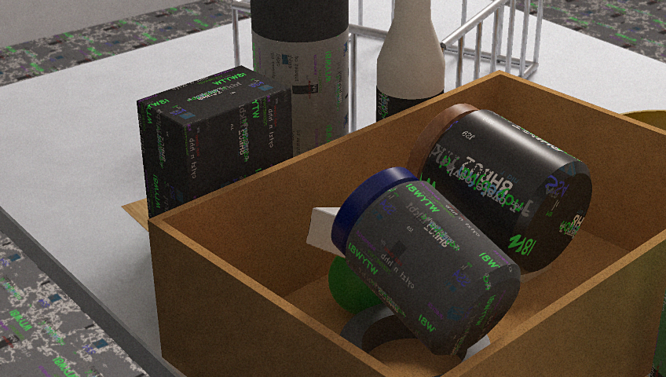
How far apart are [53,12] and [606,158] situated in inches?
123.94

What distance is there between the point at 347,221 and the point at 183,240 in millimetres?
121

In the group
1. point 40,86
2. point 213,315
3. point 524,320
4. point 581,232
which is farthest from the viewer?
point 40,86

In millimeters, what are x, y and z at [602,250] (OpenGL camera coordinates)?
(231, -54, -923)

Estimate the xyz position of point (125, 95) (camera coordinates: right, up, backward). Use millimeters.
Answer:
(-235, 105, -1217)

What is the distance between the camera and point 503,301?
66.0 centimetres

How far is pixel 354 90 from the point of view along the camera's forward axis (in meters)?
1.079

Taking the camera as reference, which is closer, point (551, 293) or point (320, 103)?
point (551, 293)

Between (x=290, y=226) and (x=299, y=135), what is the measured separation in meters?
0.159

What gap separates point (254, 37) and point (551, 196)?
358mm

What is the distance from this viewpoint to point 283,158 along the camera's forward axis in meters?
0.840

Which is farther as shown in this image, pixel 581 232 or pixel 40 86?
pixel 40 86

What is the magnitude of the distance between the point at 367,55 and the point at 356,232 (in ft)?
2.221

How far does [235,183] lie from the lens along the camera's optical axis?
791mm

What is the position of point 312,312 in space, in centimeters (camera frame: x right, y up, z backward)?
(-1.6, -9.8, -84.8)

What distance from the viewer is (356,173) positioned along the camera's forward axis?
2.869ft

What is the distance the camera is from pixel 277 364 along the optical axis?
2.238ft

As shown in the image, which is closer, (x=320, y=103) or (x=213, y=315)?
(x=213, y=315)

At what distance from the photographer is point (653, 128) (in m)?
0.865

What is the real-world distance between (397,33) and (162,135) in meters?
0.239

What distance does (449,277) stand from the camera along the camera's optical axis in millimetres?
631

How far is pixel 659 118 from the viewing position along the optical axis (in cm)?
103.9

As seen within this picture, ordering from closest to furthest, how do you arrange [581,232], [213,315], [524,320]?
[213,315] < [524,320] < [581,232]
